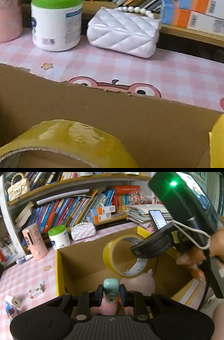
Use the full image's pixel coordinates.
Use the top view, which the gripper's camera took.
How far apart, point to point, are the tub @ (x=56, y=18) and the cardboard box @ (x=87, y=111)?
0.259 m.

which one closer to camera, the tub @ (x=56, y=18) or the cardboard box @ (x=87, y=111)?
The cardboard box.

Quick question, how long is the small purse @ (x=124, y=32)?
0.123 m.

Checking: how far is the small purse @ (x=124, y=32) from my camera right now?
0.429 m.

